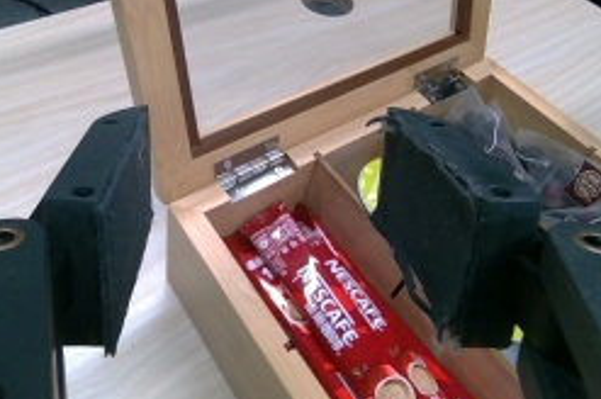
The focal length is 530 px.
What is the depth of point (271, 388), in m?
0.205
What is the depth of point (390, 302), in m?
0.250
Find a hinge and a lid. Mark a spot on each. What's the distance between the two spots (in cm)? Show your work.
Hinge: at (246, 171), depth ≈ 25.6 cm
Lid: at (251, 3), depth ≈ 23.5 cm
Offset in the image plane ≈ 7.7 cm
Depth offset = 25.6 − 23.5 = 2.1 cm
Total distance = √(offset in the image plane² + depth offset²) = √(7.7² + 2.1²) = 8.0 cm
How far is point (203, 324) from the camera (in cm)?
26.1
